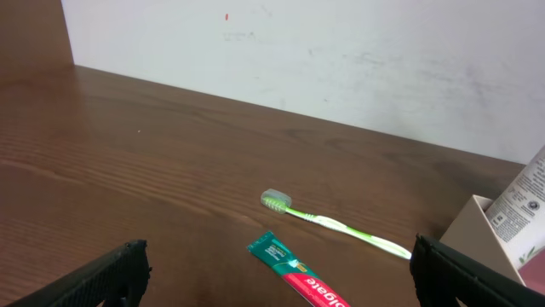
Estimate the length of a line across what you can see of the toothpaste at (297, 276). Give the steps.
True span ≈ 2.2 cm
Endpoints: (290, 284), (306, 267)
Span in the image = sqrt((306 - 290)^2 + (284 - 267)^2) = 23 px
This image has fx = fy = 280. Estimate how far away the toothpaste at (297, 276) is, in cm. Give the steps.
Distance = focal length * true span / span in the image = 280 * 2.2 / 23 = 26.8 cm
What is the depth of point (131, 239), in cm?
28.2
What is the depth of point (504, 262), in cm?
21.7
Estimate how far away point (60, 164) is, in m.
0.359
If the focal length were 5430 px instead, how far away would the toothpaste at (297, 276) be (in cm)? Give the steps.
Distance = focal length * true span / span in the image = 5430 * 2.2 / 23 = 519.4 cm
